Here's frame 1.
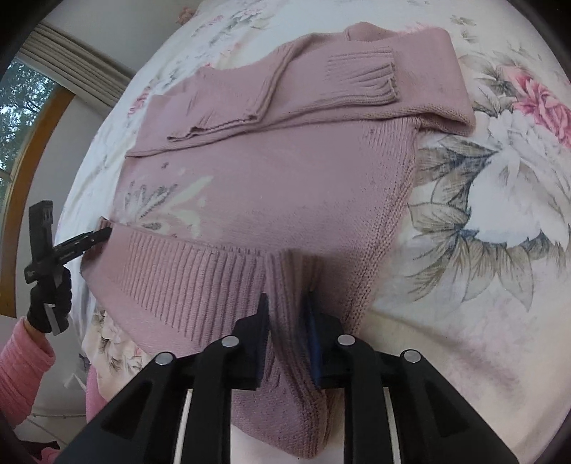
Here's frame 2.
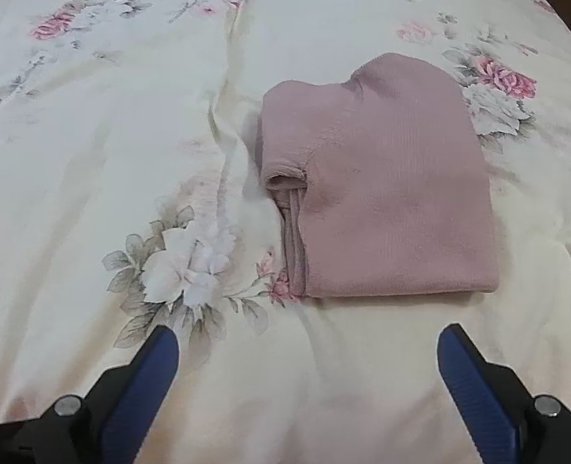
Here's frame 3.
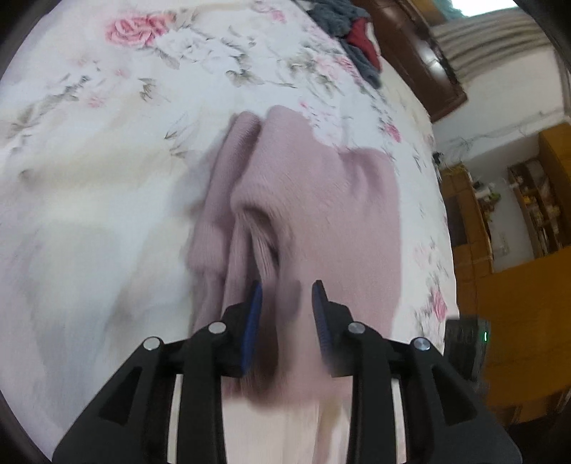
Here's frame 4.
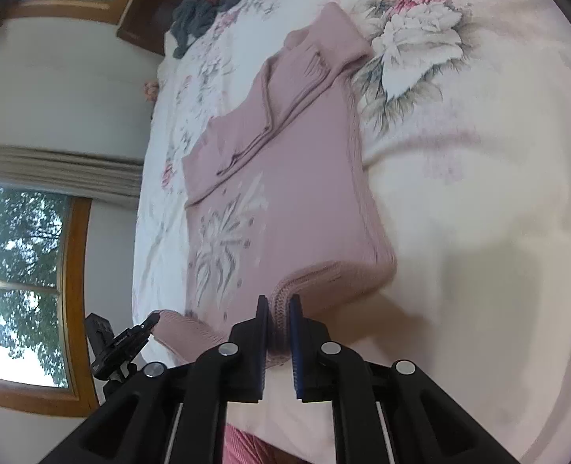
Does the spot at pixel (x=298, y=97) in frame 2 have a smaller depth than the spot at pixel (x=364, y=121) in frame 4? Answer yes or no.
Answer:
No
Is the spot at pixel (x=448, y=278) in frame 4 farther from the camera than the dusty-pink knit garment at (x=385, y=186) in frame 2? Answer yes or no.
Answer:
No
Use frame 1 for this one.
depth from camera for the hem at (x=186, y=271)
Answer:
16.4 cm
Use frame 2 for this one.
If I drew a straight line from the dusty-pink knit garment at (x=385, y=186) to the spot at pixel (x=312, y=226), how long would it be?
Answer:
7.6 cm
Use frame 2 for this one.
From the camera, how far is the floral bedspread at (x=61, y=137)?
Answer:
40.3 cm
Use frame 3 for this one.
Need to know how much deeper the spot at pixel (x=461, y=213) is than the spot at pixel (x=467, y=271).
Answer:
23.5 cm
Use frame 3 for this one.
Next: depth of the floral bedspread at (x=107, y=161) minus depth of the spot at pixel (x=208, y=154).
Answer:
-6.0 cm
